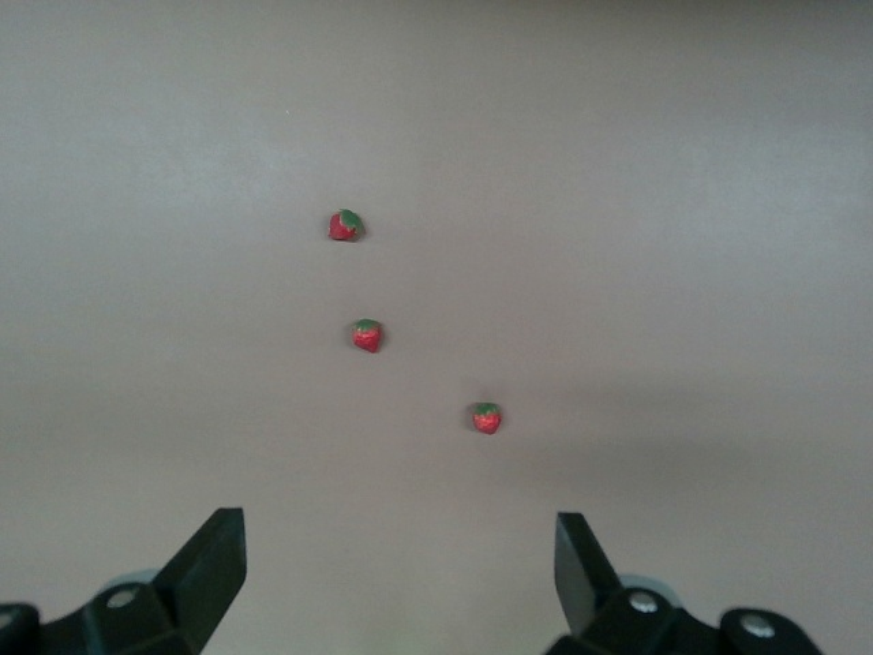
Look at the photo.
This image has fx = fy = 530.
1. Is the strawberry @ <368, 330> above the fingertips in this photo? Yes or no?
Yes.
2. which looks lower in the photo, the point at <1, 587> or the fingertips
The point at <1, 587>.
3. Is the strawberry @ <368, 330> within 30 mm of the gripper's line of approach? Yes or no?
No.
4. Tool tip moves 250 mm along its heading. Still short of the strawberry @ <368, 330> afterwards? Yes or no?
Yes.
